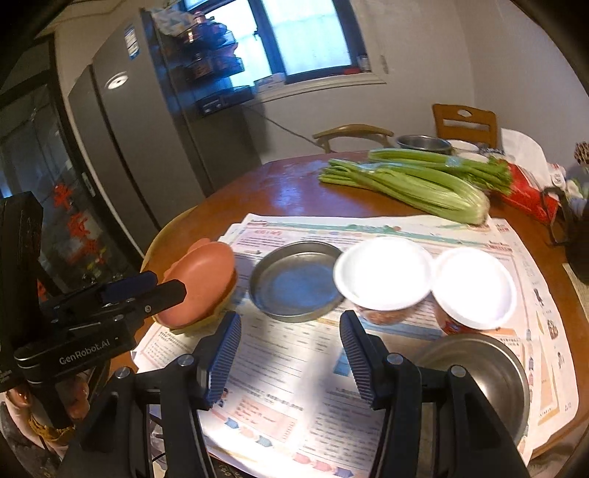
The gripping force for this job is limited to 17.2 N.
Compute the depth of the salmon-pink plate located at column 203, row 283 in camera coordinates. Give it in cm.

32.4 centimetres

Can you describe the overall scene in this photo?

A wooden dining table is partly covered with printed paper, with several bowls and dishes on it and a bunch of leafy green stalks towards the back. A tall grey fridge and a window are behind the table. Black gripper parts show in the foreground.

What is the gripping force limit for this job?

The gripping force limit is 17.2 N.

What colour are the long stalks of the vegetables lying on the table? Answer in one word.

Green

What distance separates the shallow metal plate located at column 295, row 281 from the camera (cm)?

31.2 centimetres

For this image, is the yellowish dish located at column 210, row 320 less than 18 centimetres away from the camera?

Nope

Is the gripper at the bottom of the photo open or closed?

The gripper is open.

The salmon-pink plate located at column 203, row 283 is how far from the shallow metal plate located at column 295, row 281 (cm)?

14.1 centimetres

